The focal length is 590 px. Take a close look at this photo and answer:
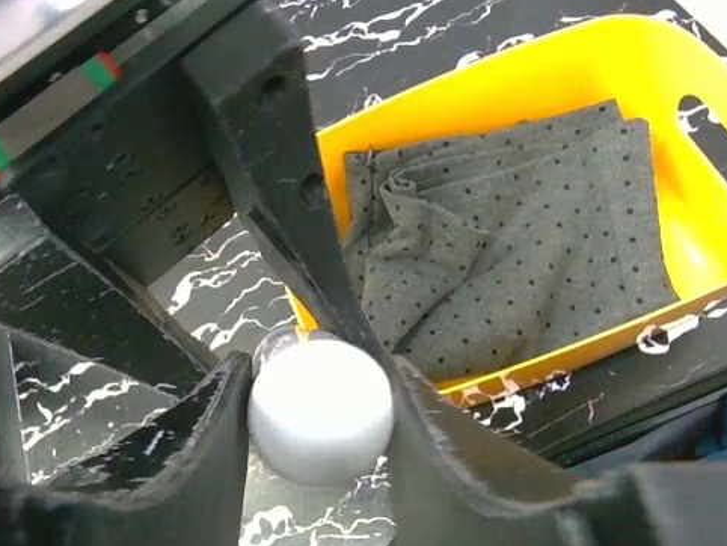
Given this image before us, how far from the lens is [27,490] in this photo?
1.52 inches

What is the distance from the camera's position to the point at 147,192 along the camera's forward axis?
0.463 feet

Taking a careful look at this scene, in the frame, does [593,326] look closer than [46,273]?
No

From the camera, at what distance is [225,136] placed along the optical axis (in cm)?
11.9

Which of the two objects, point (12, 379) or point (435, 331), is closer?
point (435, 331)

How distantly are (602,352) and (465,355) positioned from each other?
0.086 meters

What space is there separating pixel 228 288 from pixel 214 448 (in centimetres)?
44.1

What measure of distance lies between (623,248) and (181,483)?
40.1cm

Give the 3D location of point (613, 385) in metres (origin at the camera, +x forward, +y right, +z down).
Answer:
(0.432, 0.179, 0.081)

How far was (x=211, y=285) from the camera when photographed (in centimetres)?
52.3

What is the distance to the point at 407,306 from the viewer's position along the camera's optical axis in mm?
410

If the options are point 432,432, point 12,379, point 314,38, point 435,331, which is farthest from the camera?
point 314,38

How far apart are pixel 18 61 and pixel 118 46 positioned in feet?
0.063

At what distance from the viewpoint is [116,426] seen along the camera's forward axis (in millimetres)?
480

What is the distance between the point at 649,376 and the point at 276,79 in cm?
40.0

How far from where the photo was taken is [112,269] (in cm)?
14.4

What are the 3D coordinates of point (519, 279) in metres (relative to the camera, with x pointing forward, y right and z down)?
(0.425, 0.110, 0.005)

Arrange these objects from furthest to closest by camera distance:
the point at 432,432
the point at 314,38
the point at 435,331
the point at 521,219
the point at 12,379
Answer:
the point at 314,38, the point at 12,379, the point at 521,219, the point at 435,331, the point at 432,432

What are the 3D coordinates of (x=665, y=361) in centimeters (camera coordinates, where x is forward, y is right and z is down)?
(43.3, 21.7, 6.4)

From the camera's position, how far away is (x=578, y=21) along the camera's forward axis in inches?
22.96

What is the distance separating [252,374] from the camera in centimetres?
13.6

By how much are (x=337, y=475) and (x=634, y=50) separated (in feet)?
1.384

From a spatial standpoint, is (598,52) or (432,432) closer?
(432,432)
